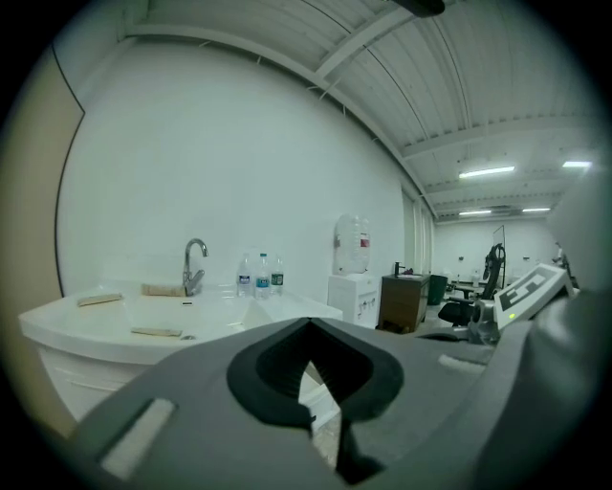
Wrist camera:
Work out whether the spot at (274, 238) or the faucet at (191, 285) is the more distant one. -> The spot at (274, 238) lies farther out.
